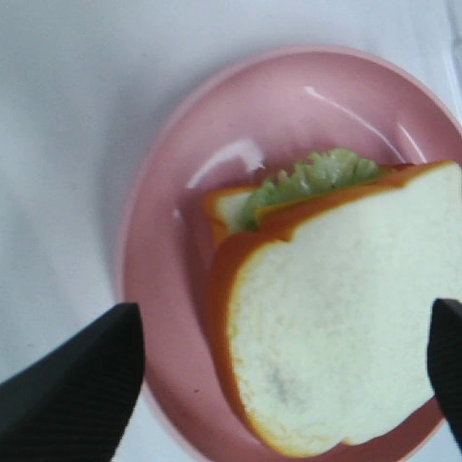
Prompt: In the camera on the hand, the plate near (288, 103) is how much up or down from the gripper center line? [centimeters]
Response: Up 3.8 cm.

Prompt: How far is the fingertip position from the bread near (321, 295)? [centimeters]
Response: Around 7.7 cm.

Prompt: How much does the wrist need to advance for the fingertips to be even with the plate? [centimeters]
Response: Around 13.7 cm.

